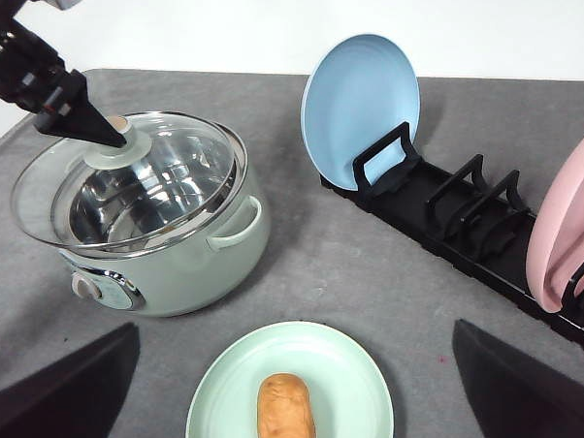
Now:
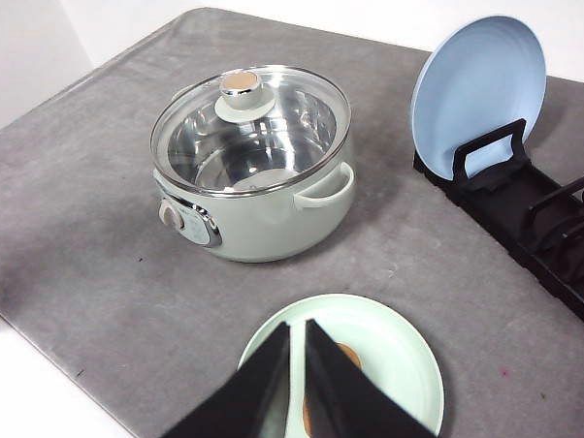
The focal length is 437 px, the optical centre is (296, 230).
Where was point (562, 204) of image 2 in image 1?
[456, 191]
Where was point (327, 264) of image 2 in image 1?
[259, 296]
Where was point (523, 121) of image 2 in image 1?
[406, 123]
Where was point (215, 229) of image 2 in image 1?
[135, 290]
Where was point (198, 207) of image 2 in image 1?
[111, 273]
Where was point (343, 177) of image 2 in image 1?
[252, 210]
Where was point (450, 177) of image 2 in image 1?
[355, 188]
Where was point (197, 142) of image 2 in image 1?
[100, 209]
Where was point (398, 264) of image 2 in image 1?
[326, 280]
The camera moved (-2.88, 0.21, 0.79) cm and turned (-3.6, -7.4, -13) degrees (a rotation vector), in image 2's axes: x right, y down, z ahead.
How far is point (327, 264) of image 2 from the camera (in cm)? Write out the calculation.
In image 1: (259, 296)
Lens distortion: small
With the camera's turn undone = (259, 296) rotated by (3.6, 7.4, 13) degrees = (304, 265)
Disparity in x = 304 − 327 = -23 px
Pixels from centre = 304 − 296 = 8 px
Depth = (focal length × move right − pixels from centre × move ahead) / disparity = (437 × (-2.88) − 8 × 0.79) / (-23) = (-1258.56 − 6.32) / (-23) = -1264.88 / (-23) = 55.0 cm
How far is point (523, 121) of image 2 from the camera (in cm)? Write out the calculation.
In image 1: (406, 123)
Lens distortion: small
With the camera's turn undone = (406, 123) rotated by (3.6, 7.4, 13) degrees = (497, 124)
Disparity in x = 497 − 523 = -26 px
Pixels from centre = 497 − 296 = 201 px
Depth = (focal length × move right − pixels from centre × move ahead) / disparity = (437 × (-2.88) − 201 × 0.79) / (-26) = (-1258.56 − 158.79) / (-26) = -1417.35 / (-26) = 54.5 cm
